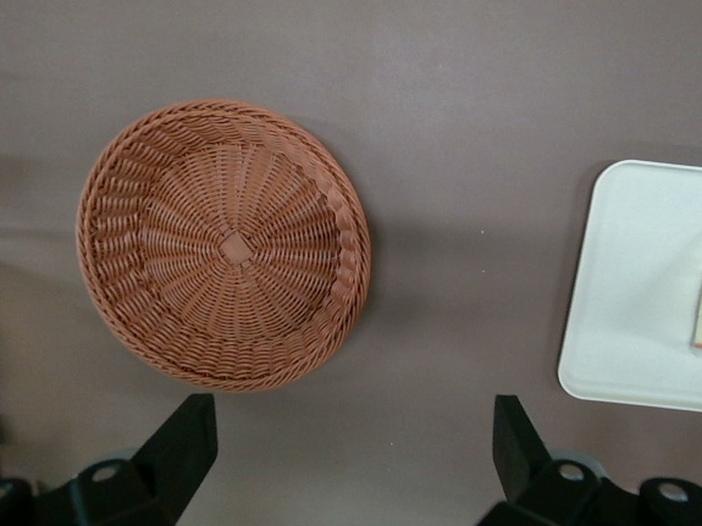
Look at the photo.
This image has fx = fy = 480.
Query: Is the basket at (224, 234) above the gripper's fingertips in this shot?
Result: Yes.
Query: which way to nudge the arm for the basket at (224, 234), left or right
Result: Relative to the end effector, the basket at (224, 234) falls on the left.
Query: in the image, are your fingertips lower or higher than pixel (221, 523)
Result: The fingertips are higher in the image.
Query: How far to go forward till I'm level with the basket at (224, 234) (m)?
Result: Projected onto the approach axis, the distance from the fingertips to the basket at (224, 234) comes to 0.344 m.
